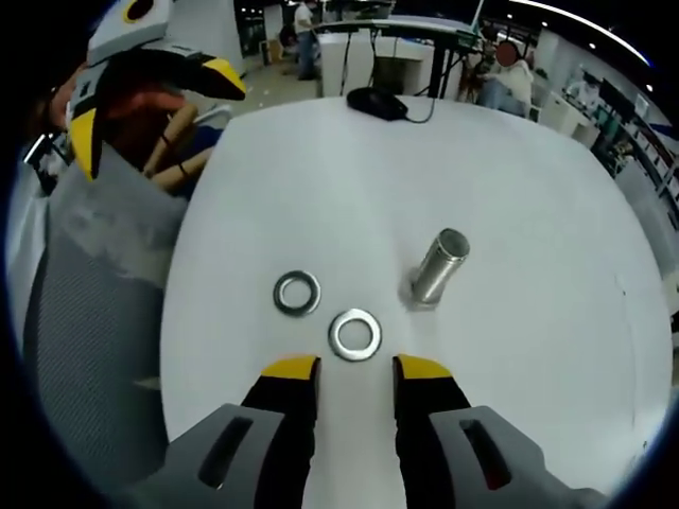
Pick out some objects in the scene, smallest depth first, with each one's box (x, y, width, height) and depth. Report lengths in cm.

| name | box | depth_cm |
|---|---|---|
| metal washer | [329, 309, 53, 53] | 15.3 |
| metal washer | [274, 270, 46, 47] | 16.8 |
| black computer mouse | [347, 87, 61, 34] | 28.9 |

